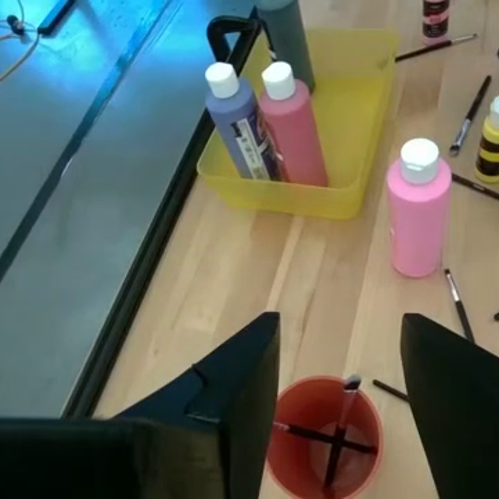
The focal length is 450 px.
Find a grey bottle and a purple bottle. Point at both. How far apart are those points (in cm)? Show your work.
Grey bottle: at (289, 46), depth: about 54.5 cm
Purple bottle: at (230, 101), depth: about 43.3 cm
Gap in the image plane: about 11.9 cm
Depth gap = 54.5 - 43.3 = 11.2 cm
Distance = sqrt(gap in the image plane^2 + depth gap^2) = sqrt(11.9^2 + 11.2^2) = 16.3 cm
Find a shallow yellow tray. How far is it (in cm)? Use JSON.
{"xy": [354, 54], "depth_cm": 59.2}
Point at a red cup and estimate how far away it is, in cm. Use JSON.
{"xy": [311, 399], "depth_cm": 33.2}
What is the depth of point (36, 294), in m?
1.630
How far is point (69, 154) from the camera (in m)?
1.987
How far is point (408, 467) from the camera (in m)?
0.373
